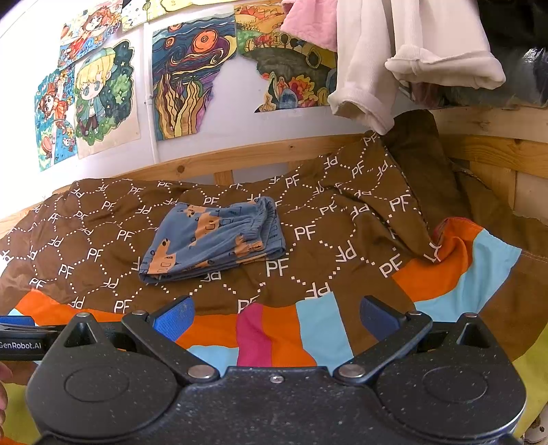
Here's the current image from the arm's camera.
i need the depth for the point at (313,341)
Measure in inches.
9.6 in from the camera.
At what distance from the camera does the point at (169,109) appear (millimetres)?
It's roughly 623 mm from the lens.
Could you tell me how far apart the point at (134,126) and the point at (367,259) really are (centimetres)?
The distance is about 71.4 cm.
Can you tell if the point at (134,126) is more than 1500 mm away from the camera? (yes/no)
No
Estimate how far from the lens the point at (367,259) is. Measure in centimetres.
The point at (367,259) sits about 33.6 cm away.
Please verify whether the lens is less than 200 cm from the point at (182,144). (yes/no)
Yes
